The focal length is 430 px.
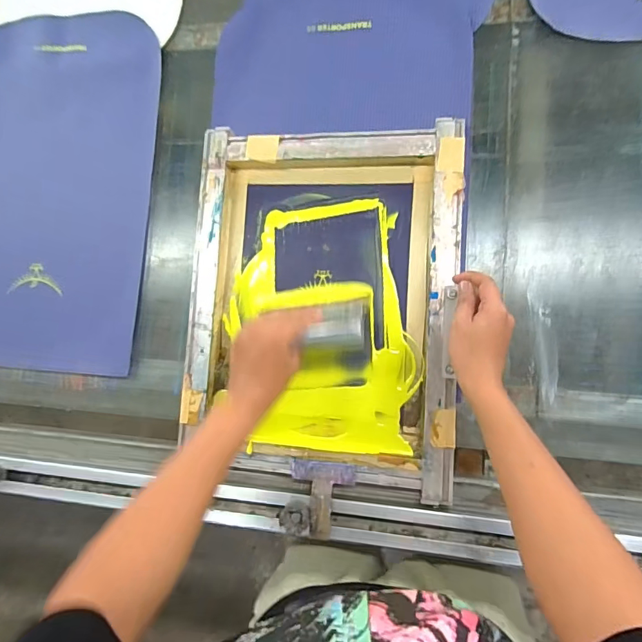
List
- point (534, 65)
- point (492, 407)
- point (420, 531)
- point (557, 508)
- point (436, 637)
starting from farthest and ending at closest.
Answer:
point (534, 65)
point (420, 531)
point (492, 407)
point (557, 508)
point (436, 637)

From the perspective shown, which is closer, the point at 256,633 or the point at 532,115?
the point at 256,633

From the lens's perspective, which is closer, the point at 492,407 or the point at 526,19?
the point at 492,407

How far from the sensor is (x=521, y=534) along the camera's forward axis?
1.264 feet

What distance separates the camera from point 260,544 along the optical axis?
1374 millimetres

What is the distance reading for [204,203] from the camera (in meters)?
0.643

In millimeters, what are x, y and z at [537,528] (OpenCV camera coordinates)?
(188, 180, 373)

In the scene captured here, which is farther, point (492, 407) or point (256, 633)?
point (492, 407)

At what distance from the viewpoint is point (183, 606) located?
139.6 centimetres

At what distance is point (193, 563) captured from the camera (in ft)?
4.767

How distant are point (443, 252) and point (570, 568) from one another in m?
0.367

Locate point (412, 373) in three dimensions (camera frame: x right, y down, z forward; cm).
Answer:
(12.4, 7.2, 58.6)

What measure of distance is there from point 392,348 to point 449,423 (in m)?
0.122

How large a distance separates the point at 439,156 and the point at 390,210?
9.4 cm

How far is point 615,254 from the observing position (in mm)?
558

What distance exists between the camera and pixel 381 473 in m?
0.564

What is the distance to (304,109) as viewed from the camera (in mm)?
689

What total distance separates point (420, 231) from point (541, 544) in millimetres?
396

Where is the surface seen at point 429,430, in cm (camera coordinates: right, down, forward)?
(13.9, 14.0, 54.9)

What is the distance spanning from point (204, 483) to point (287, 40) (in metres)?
0.637

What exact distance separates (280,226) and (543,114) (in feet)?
1.334

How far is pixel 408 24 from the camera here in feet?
2.087

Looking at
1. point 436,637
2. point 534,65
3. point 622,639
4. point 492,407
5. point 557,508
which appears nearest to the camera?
point 622,639
